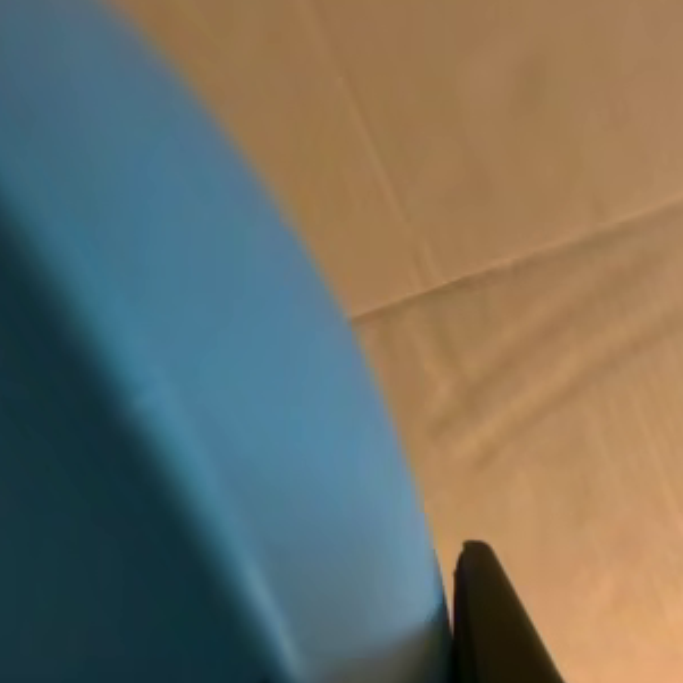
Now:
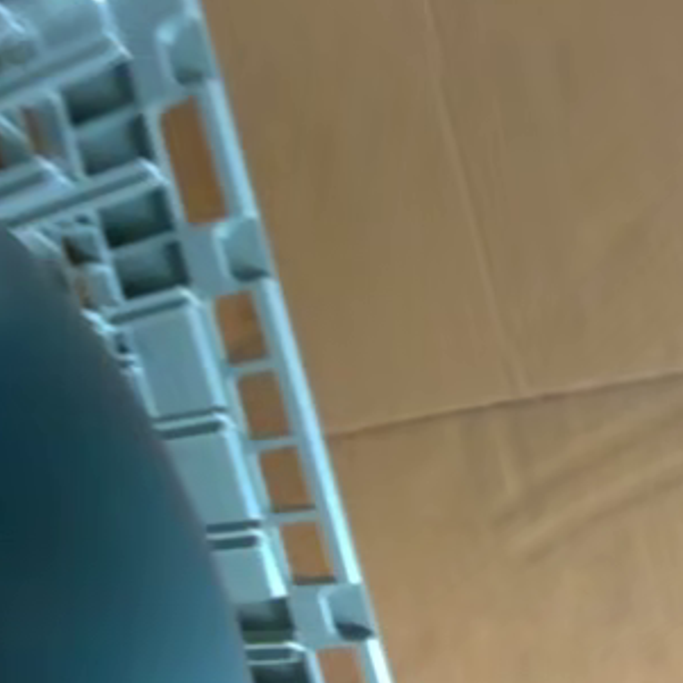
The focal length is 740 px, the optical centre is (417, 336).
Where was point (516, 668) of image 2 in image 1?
hidden
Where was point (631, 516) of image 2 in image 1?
[580, 403]
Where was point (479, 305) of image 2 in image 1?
[370, 187]
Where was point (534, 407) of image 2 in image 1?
[452, 297]
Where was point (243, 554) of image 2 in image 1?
hidden
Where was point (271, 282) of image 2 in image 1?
moved
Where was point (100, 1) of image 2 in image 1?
out of view
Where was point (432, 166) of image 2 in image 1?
[282, 26]
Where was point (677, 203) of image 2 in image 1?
[578, 21]
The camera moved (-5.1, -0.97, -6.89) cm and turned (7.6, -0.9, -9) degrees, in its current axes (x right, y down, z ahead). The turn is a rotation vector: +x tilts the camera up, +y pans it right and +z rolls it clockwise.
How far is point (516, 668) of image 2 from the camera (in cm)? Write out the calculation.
Match in image 1: hidden, so can't triangulate
Depth by eye ≈ 52.2 cm
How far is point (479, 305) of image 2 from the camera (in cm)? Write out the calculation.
Match in image 1: (370, 187)
Lens distortion: small
Corrected for the turn = (370, 187) rotated by (-7.6, 0.9, 9) degrees = (398, 282)
Shift in x = 398 − 479 = -81 px
Pixels from centre = 398 − 417 = -19 px
Depth = (focal length × move right − pixels from centre × move ahead) / shift = (740 × (-5.1) − (-19) × (-6.89)) / (-81) = (-3774 − 130.91) / (-81) = -3904.91 / (-81) = 48.2 cm
